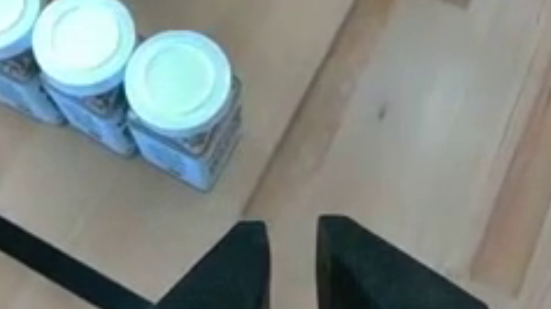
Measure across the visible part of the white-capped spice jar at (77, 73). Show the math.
Physical span: about 3.4 cm
Edge pixels: (43, 73), (124, 73)
Span in the image = 124 - 43 = 81 px
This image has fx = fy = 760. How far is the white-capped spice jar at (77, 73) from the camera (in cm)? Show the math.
Distance = focal length * physical span / span in the image = 760 * 3.4 / 81 = 31.9 cm
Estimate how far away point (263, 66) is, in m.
0.429
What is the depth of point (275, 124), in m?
0.419
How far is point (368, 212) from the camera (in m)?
0.445
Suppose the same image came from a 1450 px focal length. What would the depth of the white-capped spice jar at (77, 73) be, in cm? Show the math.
Distance = focal length * physical span / span in the image = 1450 * 3.4 / 81 = 60.9 cm
